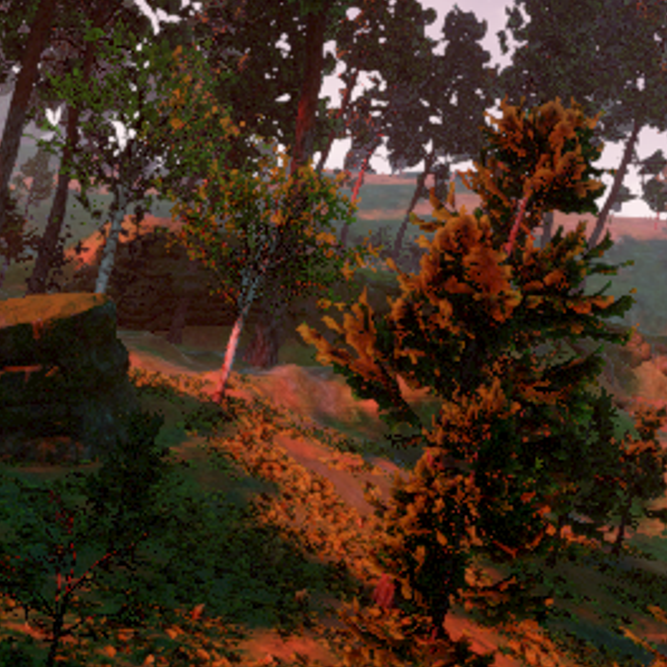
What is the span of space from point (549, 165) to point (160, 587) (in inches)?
535

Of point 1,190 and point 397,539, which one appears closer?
point 397,539

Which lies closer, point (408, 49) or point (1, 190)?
point (1, 190)

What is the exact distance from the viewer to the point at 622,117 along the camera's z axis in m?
73.2

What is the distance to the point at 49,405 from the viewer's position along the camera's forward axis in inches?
957

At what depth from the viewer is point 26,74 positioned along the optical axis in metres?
37.1

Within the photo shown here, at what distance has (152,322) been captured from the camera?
55.8 meters

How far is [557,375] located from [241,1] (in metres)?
60.2

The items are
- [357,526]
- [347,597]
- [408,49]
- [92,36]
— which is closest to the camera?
[347,597]

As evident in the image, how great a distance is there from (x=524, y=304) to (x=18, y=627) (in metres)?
12.9

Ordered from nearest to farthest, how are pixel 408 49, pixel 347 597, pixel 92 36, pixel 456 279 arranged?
pixel 456 279 < pixel 347 597 < pixel 92 36 < pixel 408 49

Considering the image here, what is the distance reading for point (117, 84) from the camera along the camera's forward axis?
40614mm

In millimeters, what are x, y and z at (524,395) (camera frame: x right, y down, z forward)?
(4534, 1407, 20424)

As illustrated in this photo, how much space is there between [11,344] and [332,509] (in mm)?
11580

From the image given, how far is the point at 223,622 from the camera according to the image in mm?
17492

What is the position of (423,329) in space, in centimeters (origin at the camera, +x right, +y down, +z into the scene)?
(200, -17, 1915)

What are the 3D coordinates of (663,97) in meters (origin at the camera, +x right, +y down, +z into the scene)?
(28.11, -20.72, 71.44)

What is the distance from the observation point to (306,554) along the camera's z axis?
23.3 metres

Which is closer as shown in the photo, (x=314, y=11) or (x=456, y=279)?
(x=456, y=279)

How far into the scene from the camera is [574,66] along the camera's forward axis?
66.8 meters

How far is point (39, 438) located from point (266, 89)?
35119 millimetres

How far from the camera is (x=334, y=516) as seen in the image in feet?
87.9

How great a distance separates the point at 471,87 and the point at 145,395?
4909 cm
